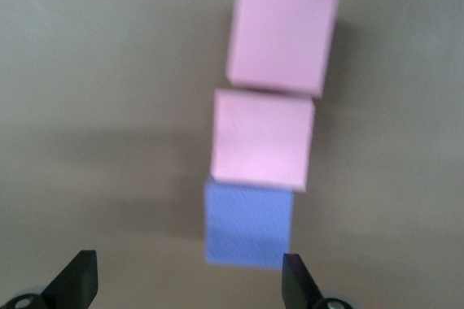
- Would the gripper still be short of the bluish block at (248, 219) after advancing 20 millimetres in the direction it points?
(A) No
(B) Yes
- (B)
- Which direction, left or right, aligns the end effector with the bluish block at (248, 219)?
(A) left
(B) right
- (B)
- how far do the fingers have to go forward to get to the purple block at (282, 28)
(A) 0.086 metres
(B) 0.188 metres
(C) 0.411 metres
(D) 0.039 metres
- (D)
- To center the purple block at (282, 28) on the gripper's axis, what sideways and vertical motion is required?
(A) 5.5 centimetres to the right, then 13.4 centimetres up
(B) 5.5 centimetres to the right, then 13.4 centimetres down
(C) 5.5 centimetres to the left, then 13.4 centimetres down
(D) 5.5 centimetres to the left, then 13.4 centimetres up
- (A)
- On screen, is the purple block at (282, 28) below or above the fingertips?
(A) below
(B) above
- (B)
